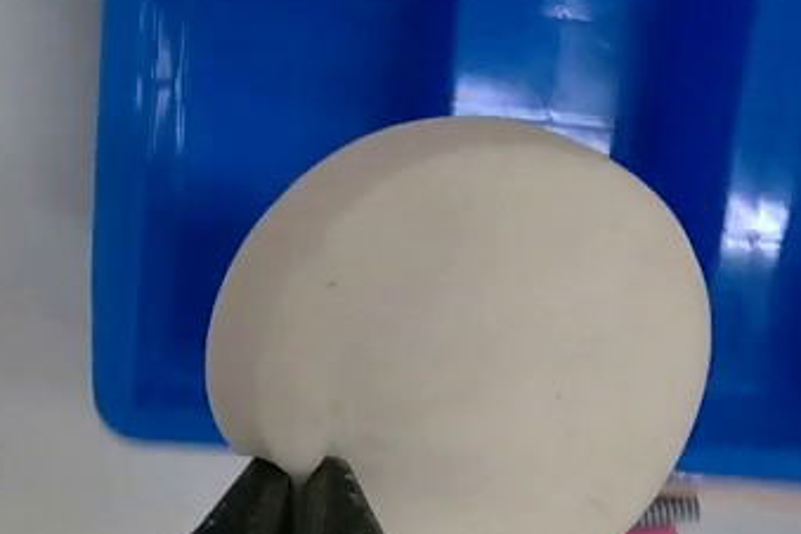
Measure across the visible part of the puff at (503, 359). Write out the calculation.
Actual span ~ 8.0 cm
Endpoints: (275, 203), (667, 472)
Span in pixels = sqrt((667 - 275)**2 + (472 - 203)**2) = 475 px
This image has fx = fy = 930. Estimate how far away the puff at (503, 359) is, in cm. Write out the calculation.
Distance = focal length * actual span / span in pixels = 930 * 8.0 / 475 = 15.7 cm
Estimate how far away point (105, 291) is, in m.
0.238
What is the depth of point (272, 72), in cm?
30.4
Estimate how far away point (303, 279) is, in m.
0.135
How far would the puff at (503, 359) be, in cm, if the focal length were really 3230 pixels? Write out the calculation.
Distance = focal length * actual span / span in pixels = 3230 * 8.0 / 475 = 54.4 cm
